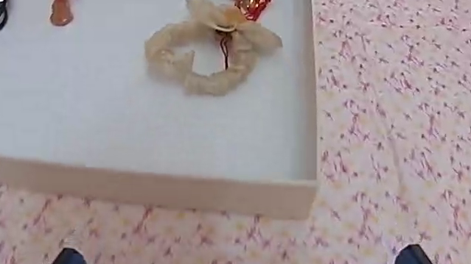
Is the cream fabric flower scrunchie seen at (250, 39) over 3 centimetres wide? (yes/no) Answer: Yes
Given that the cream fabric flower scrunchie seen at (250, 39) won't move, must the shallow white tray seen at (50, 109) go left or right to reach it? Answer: right
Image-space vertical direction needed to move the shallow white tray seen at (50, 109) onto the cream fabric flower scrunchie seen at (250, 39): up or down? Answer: up
